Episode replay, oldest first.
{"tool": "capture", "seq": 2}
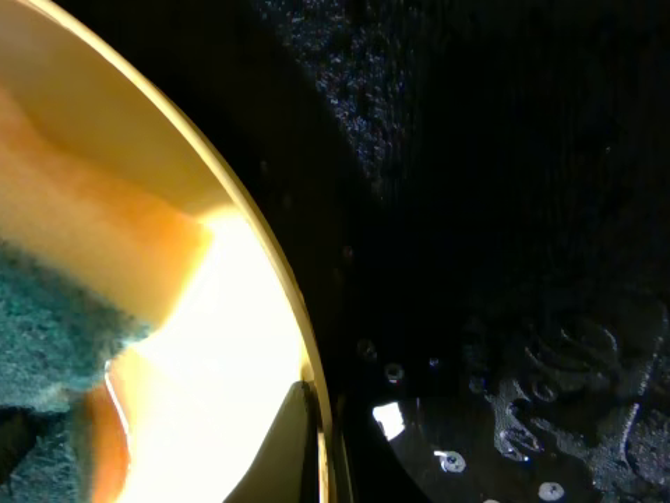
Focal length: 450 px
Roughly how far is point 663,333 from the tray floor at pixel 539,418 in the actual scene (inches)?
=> about 1 in
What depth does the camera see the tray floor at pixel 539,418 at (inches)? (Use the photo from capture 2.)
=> about 4 in
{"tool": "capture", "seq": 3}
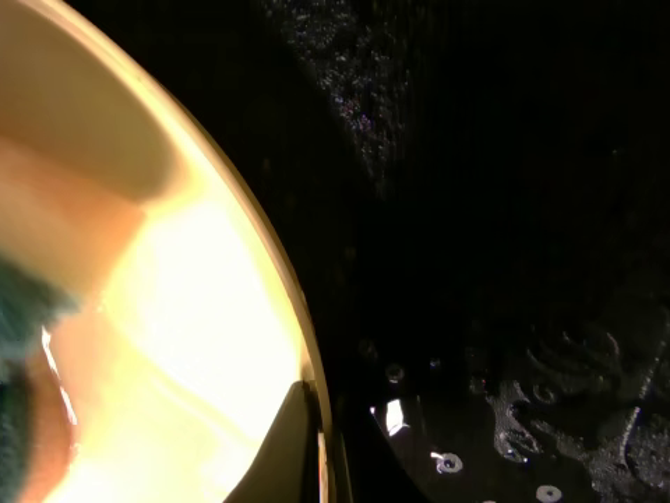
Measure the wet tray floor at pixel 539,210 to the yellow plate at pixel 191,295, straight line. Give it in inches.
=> about 3 in
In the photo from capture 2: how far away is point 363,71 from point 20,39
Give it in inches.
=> about 3 in
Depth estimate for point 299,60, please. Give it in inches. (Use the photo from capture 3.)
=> about 3 in
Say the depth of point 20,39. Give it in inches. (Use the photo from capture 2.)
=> about 3 in
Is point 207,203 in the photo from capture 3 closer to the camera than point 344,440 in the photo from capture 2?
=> no
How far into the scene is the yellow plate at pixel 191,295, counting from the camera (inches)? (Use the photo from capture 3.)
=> about 4 in
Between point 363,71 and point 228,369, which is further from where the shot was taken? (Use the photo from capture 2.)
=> point 228,369
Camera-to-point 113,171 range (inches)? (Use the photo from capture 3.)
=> about 4 in
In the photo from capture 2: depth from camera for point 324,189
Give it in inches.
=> about 3 in
